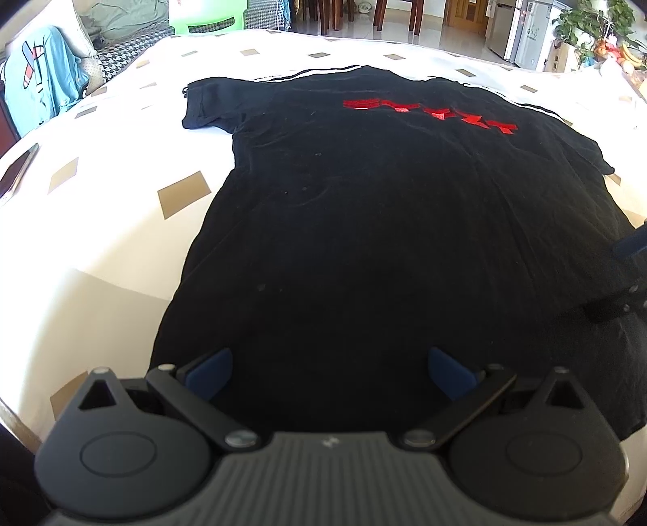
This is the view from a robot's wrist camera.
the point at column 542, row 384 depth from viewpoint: 72 mm
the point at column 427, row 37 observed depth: 2004 mm
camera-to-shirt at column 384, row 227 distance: 182 mm
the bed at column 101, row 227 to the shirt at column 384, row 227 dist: 226 mm
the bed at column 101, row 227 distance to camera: 198 mm
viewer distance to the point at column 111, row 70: 514 mm
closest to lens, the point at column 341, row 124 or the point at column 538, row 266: the point at column 538, row 266
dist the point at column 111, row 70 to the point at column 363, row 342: 951 mm
